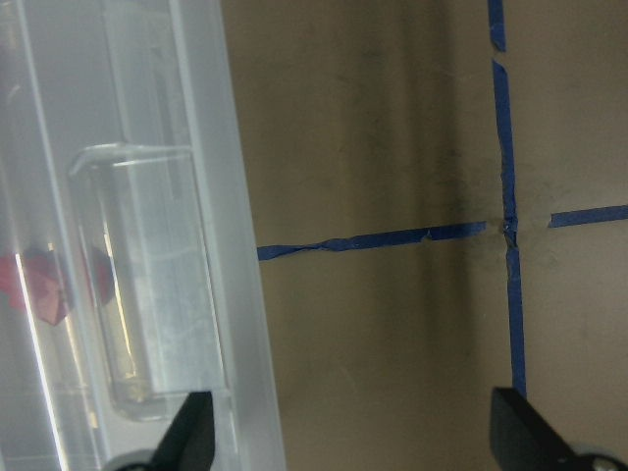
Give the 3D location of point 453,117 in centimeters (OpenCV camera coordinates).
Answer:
(9.3, -8.0, 31.3)

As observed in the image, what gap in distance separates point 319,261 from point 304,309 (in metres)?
0.04

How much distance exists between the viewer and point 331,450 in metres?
0.35

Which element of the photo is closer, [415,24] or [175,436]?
[175,436]

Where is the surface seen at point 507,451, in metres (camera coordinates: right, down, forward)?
(0.055, 0.064, 0.132)

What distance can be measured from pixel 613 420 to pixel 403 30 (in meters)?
0.33

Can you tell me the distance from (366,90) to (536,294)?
0.19 metres

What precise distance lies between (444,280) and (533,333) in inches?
3.09

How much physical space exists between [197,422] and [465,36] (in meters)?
0.29

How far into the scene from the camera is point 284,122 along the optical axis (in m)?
0.31

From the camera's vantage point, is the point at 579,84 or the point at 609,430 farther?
the point at 609,430

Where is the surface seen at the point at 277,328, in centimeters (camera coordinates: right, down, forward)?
(-3.1, 7.0, 33.3)

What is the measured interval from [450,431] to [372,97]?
10.03 inches

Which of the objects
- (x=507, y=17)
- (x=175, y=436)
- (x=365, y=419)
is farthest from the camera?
(x=365, y=419)

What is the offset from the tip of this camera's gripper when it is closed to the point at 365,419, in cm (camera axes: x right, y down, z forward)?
(2.4, 8.2, 18.4)

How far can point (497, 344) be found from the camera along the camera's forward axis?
0.34m

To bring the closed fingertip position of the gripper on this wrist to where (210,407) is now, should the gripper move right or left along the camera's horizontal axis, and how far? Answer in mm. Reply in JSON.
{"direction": "left", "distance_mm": 45}

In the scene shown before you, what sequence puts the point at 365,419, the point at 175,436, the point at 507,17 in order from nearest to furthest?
1. the point at 175,436
2. the point at 507,17
3. the point at 365,419

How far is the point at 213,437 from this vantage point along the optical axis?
146 millimetres

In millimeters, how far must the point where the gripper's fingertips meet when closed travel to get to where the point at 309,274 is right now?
171

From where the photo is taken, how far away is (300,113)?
31.2 centimetres

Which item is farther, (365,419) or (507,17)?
(365,419)

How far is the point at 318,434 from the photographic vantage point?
34.4cm

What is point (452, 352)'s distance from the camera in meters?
0.34

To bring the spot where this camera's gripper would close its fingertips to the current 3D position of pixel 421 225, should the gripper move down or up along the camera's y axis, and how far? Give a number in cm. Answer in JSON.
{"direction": "up", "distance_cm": 6.5}

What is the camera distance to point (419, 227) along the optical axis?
1.062 ft

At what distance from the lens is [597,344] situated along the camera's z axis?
0.34 m
